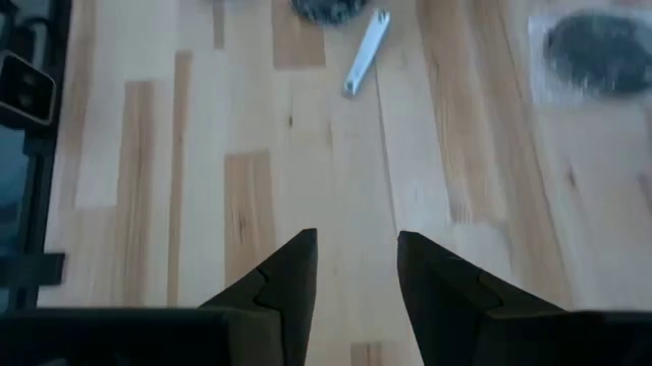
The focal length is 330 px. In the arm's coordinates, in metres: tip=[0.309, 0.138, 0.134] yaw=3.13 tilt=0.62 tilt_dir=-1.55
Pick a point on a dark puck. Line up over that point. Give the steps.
Dark puck: pixel (598, 44)
Spot straight below the gripper: (344, 259)
Offset right in the image ≈ 0.223 m
Offset up in the image ≈ 0.185 m
Image right, in the arm's axes = (cos(yaw), sin(yaw)) = (cos(3.13), sin(3.13)) = (-1.000, 0.012)
Image up, in the arm's axes = (-sin(yaw), cos(yaw)) = (-0.012, -1.000)
Move = offset right * image right + offset up * image up = 0.223 * (-1.000, 0.012) + 0.185 * (-0.012, -1.000) = (-0.225, -0.182) m
Goal = tip + move = (0.309, 0.138) + (-0.225, -0.182) = (0.084, -0.044) m
Distance to move = sqrt((-0.225)^2 + (-0.182)^2) = 0.289 m
Already lined up (within 0.02 m)? 0.289 >= 0.02, so no
